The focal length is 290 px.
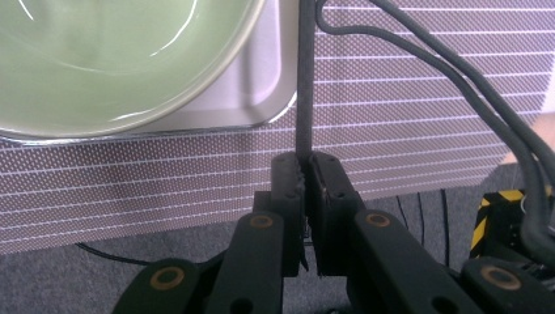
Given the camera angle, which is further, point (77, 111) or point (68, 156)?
point (68, 156)

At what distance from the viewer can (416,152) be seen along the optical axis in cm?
19.5

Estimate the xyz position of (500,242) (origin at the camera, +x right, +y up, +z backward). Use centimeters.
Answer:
(89.9, -34.3, -113.6)

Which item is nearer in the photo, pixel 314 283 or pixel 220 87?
pixel 220 87

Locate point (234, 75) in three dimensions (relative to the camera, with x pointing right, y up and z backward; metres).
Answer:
(-0.022, 0.043, -0.147)

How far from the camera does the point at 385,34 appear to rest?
15.9cm

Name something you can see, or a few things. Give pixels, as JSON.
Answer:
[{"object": "stick", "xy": [304, 79]}]

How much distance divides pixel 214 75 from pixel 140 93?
0.110 feet

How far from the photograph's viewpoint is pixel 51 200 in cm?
15.5

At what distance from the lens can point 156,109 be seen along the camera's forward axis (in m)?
0.08

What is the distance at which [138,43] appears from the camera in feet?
0.42

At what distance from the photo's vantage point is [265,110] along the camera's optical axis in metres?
0.15

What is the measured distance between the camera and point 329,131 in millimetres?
169

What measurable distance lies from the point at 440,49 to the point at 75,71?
189 mm

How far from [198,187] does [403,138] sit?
134mm

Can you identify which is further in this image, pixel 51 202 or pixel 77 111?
pixel 51 202

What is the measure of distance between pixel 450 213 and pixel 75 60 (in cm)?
122.8

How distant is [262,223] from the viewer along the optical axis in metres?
0.07
